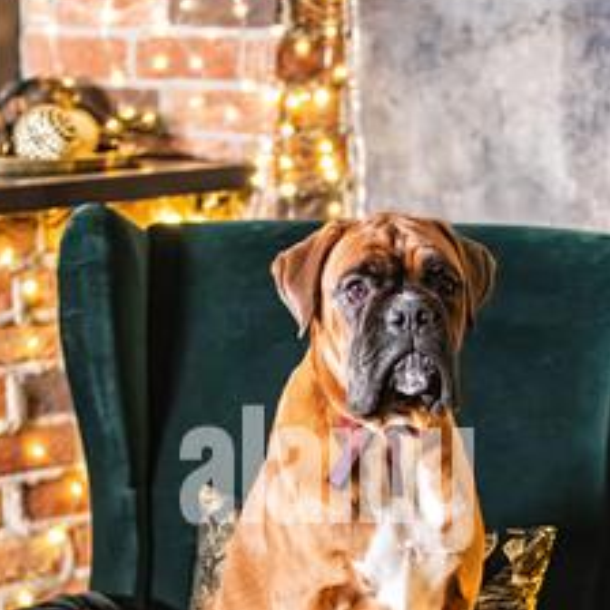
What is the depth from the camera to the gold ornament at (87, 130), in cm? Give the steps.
Edges: (81, 108), (85, 158)
True size parallel to the image plane ~ 8.9 cm
Size in pixels = sqrt((85 - 81)**2 + (158 - 108)**2) = 50 px
Focal length ~ 2060 px
Depth = focal length * true size / size in pixels = 2060 * 8.9 / 50 = 366.7 cm
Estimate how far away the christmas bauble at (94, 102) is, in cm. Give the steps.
Edges: (74, 84), (113, 114)
True size parallel to the image plane ~ 9.3 cm
Size in pixels = sqrt((113 - 74)**2 + (114 - 84)**2) = 49 px
Depth = focal length * true size / size in pixels = 2060 * 9.3 / 49 = 391.0 cm
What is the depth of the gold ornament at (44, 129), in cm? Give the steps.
Edges: (11, 135), (77, 134)
True size parallel to the image plane ~ 11.4 cm
Size in pixels = sqrt((77 - 11)**2 + (135 - 134)**2) = 66 px
Depth = focal length * true size / size in pixels = 2060 * 11.4 / 66 = 355.8 cm
